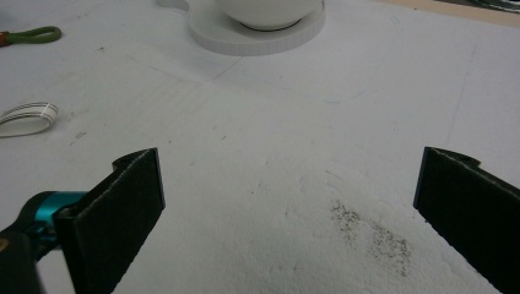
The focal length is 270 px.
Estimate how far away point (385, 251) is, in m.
0.15
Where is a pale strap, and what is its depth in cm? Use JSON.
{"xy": [27, 115], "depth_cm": 22.2}
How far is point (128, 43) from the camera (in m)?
0.32
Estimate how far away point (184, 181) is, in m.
0.19
